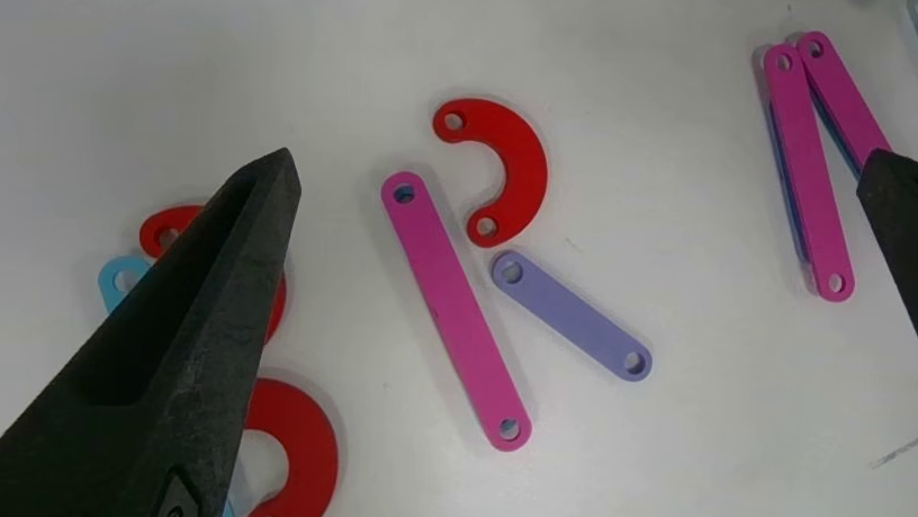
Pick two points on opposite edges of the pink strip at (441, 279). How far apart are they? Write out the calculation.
True span ~ 13.1 cm
Endpoints: (394, 173), (516, 448)
Apparent span = sqrt((516 - 394)**2 + (448 - 173)**2) = 301 px
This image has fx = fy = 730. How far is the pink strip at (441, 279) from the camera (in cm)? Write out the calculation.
Depth = focal length * true span / apparent span = 730 * 13.1 / 301 = 31.8 cm
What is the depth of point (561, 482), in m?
0.328
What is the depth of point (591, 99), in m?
0.351
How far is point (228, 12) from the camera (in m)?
0.322
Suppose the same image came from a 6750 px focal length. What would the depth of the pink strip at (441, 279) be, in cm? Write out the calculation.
Depth = focal length * true span / apparent span = 6750 * 13.1 / 301 = 293.8 cm
